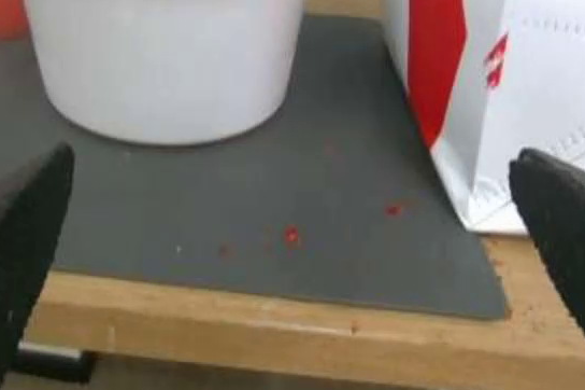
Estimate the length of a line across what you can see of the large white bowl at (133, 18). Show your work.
Actual size: about 18.2 cm
Edge pixels: (27, 9), (296, 34)
Apparent size = sqrt((296 - 27)^2 + (34 - 9)^2) = 270 px
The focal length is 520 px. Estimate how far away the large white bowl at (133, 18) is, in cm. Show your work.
Depth = focal length * actual size / apparent size = 520 * 18.2 / 270 = 35.1 cm
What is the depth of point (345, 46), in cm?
54.5
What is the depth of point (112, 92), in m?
0.338
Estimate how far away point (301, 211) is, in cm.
31.8
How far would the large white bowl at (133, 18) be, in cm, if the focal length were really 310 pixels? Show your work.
Depth = focal length * actual size / apparent size = 310 * 18.2 / 270 = 20.9 cm
